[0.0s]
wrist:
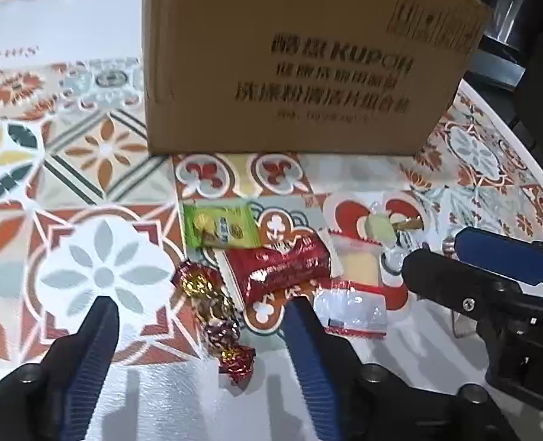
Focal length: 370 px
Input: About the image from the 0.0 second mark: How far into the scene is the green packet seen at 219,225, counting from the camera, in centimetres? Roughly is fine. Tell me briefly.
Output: About 20 centimeters from the camera.
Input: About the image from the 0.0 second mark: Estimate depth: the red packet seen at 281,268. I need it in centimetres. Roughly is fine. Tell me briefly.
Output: Roughly 18 centimeters.
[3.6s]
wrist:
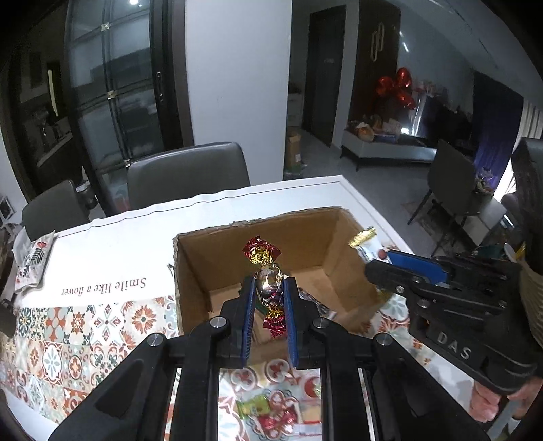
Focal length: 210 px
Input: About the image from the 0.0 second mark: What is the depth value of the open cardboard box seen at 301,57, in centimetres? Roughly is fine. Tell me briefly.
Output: Approximately 20 centimeters.
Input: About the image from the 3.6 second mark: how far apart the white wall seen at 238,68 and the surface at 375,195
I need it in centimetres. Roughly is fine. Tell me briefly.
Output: 166 centimeters or so.
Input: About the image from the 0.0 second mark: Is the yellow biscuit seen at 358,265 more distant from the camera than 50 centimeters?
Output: No.
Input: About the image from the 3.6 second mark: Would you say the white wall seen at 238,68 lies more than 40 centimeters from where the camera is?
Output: Yes.
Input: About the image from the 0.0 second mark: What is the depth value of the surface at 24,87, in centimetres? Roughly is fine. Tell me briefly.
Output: Maybe 25 centimeters.
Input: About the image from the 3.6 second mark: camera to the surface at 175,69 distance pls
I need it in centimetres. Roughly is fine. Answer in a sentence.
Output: The camera is 79 centimeters from the surface at 175,69.
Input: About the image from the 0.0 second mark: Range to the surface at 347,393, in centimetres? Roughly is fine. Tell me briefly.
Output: Roughly 8 centimeters from the viewpoint.
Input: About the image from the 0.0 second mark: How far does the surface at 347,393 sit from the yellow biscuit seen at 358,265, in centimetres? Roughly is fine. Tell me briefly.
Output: Roughly 13 centimeters in a straight line.
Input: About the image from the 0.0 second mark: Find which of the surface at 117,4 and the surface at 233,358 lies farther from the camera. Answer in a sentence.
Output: The surface at 117,4 is further.
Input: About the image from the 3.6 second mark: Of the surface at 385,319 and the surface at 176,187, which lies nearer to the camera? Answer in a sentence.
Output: The closer one is the surface at 385,319.
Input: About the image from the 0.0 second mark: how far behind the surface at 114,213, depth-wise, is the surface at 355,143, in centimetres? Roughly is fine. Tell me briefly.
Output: Something like 8 centimeters.
